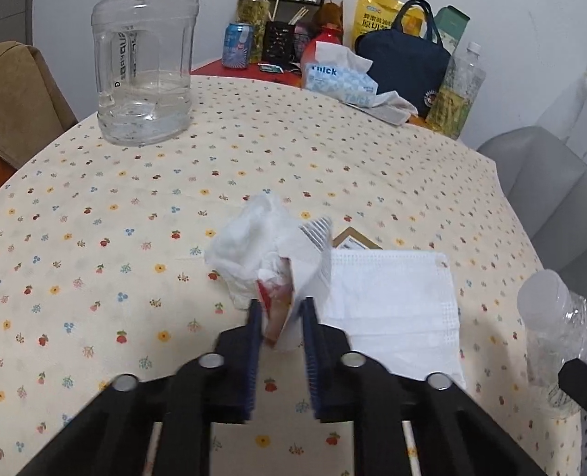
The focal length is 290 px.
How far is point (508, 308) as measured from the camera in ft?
0.71

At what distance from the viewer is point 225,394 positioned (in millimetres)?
67

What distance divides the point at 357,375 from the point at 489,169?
1.938 feet

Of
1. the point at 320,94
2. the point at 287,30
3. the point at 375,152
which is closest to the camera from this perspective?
the point at 375,152

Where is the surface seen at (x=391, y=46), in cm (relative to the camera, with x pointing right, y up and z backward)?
(22.4, 42.4, -50.2)

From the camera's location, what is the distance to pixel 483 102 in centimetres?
80.1

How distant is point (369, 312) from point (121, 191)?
0.730 feet

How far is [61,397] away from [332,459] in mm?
151

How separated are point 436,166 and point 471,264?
19.9 centimetres

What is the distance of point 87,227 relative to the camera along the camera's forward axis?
0.598ft

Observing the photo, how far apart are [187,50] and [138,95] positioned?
2.94 inches

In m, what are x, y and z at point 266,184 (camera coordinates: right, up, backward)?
(-0.025, 0.051, -0.263)

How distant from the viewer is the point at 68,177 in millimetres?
215

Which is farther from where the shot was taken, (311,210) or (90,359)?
(311,210)

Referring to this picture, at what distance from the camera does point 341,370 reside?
0.251 feet

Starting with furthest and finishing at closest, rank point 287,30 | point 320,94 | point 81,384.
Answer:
point 287,30
point 320,94
point 81,384

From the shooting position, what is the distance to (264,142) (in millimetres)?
322

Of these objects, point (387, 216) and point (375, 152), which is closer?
point (387, 216)

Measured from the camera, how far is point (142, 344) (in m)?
0.14

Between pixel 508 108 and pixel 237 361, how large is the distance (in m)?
1.23

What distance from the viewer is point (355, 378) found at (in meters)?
0.07

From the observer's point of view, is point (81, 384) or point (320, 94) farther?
point (320, 94)

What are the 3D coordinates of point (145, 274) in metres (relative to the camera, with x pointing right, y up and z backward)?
(-0.098, -0.024, -0.169)
